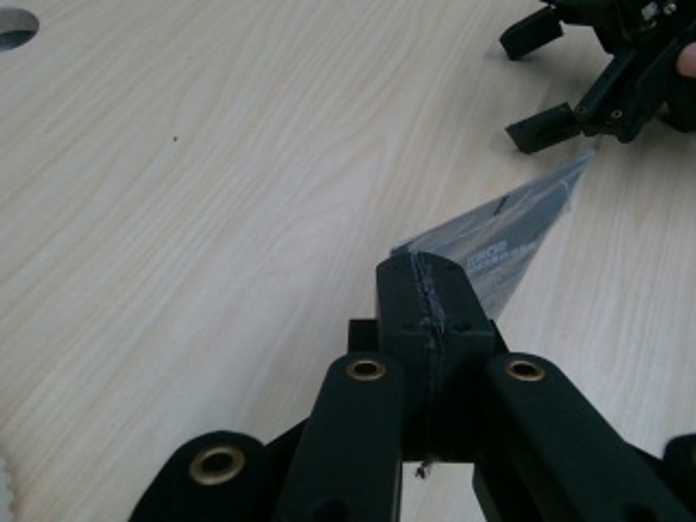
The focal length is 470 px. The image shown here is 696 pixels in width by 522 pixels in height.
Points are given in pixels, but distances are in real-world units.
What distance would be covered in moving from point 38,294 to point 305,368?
14.2 cm

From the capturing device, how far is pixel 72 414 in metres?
0.219

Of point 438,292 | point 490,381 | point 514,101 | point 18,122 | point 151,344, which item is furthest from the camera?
point 514,101

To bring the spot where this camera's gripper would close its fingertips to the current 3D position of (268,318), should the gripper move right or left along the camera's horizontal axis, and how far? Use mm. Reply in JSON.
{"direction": "left", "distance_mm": 56}

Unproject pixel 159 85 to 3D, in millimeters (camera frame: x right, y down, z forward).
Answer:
(-126, -118, 325)

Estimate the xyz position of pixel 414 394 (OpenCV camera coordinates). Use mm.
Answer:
(12, 23, 81)

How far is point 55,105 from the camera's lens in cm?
31.2

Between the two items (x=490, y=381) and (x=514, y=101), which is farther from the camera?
(x=514, y=101)

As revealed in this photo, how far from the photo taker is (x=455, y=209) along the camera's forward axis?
0.939 ft

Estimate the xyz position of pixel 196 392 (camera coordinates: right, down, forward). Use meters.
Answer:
(-0.071, 0.062, 0.226)

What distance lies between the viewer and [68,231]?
26.6cm

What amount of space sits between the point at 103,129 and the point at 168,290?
12.6cm

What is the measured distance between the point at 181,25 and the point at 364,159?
7.21 inches

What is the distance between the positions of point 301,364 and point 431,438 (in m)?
0.158

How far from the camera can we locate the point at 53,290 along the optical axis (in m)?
0.249

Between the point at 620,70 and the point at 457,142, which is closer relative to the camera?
the point at 620,70

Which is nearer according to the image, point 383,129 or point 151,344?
point 151,344

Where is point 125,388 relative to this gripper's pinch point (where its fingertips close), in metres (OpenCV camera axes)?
(-0.120, 0.052, 0.113)

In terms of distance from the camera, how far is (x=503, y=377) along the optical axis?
0.230 feet

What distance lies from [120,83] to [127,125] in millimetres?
40

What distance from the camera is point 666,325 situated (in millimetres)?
253

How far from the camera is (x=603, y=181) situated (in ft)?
0.991

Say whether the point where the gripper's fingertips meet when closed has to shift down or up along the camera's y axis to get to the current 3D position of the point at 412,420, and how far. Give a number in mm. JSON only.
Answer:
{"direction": "down", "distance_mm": 20}

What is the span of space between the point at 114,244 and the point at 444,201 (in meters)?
0.190

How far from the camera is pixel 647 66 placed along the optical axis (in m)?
0.247

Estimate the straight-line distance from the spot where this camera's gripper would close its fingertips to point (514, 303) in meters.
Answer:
0.161

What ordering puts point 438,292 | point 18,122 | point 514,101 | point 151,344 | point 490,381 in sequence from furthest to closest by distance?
point 514,101 > point 18,122 > point 151,344 > point 438,292 > point 490,381
